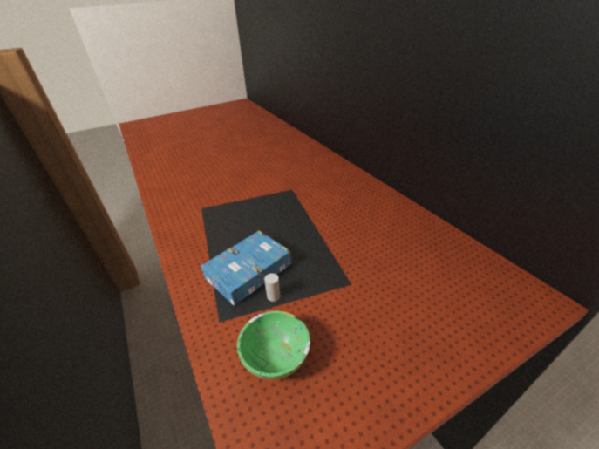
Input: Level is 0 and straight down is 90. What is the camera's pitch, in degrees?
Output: 37
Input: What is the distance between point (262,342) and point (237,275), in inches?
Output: 5.7
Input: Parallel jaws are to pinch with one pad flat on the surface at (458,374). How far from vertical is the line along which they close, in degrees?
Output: 0
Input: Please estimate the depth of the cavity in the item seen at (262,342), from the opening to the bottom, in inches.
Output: 1.7
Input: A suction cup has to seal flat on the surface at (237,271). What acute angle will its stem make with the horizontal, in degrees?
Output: 90
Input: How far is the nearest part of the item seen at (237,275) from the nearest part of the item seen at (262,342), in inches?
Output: 3.2
